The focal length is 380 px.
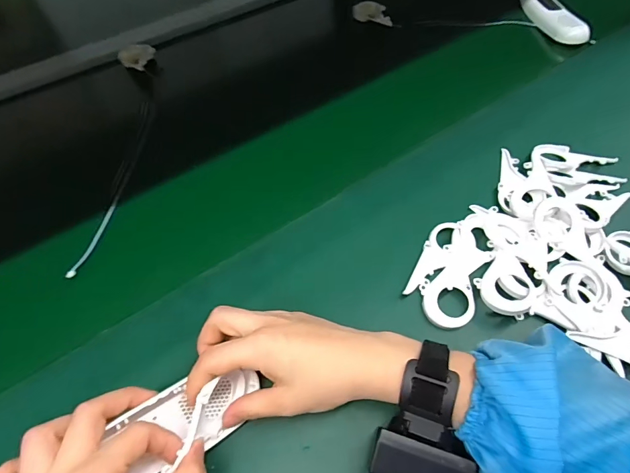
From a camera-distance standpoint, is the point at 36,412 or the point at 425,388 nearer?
the point at 425,388

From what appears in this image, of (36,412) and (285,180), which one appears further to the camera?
(285,180)

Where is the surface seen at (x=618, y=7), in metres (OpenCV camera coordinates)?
(0.496, -0.375, 0.573)

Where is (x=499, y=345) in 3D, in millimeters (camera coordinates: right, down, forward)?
(131, 77, 260)

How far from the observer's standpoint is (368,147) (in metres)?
0.483

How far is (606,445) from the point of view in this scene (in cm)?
21.0

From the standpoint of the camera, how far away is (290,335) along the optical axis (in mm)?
270

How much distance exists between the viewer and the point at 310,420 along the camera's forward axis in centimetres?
30.4

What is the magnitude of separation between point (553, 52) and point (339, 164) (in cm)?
39.5

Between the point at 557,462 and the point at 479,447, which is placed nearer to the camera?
the point at 557,462

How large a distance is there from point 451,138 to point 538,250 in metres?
0.174

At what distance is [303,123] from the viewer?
494mm

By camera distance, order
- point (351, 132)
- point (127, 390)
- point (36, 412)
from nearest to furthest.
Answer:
point (127, 390) → point (36, 412) → point (351, 132)

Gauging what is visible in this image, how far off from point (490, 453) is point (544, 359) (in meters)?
0.068

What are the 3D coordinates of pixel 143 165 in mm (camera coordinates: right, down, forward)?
(-528, -224, 1270)

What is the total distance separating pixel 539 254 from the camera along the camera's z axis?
341 millimetres

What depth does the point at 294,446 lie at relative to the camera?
0.300m

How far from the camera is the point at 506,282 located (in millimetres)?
323

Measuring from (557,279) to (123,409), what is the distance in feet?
1.167

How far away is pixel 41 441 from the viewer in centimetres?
24.8

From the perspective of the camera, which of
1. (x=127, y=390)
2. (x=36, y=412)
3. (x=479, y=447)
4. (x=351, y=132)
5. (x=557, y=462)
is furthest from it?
(x=351, y=132)

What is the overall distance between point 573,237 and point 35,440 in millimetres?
436

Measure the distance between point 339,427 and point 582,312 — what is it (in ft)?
0.738
